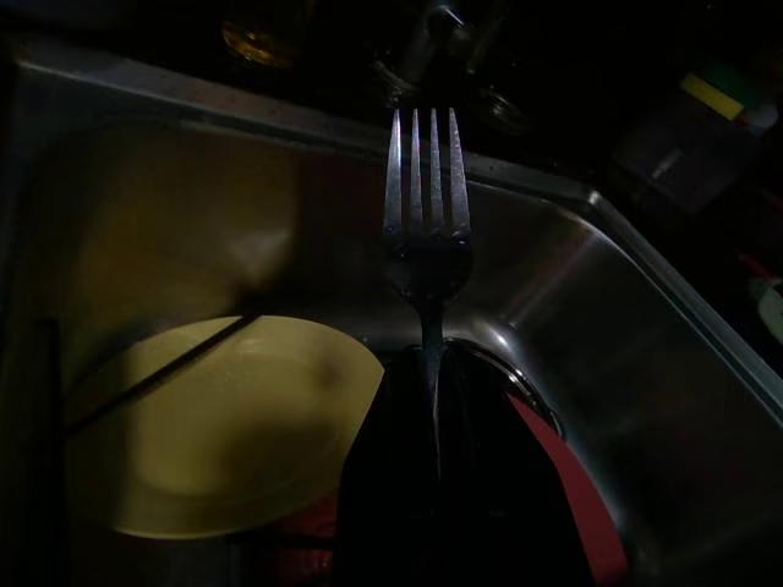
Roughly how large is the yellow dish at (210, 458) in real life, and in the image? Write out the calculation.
Actual size ≈ 19.0 cm
Edges: (108, 524), (371, 355)
Size in pixels = √((371 − 108)² + (524 − 355)²) = 313 px
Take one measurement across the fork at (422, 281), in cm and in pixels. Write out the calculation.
Actual size ≈ 1.8 cm
Edges: (392, 284), (467, 279)
Size in pixels = √((467 − 392)² + (284 − 279)²) = 75 px
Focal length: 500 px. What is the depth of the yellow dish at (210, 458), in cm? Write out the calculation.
Depth = focal length × actual size ÷ size in pixels = 500 × 19.0 ÷ 313 = 30.4 cm
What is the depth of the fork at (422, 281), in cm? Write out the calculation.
Depth = focal length × actual size ÷ size in pixels = 500 × 1.8 ÷ 75 = 12.0 cm
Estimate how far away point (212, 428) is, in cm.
30.8
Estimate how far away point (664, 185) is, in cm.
58.4
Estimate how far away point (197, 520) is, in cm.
25.6
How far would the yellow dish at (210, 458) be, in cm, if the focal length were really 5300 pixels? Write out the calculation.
Depth = focal length × actual size ÷ size in pixels = 5300 × 19.0 ÷ 313 = 321.7 cm
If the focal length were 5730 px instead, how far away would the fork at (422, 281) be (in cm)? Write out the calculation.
Depth = focal length × actual size ÷ size in pixels = 5730 × 1.8 ÷ 75 = 137.5 cm
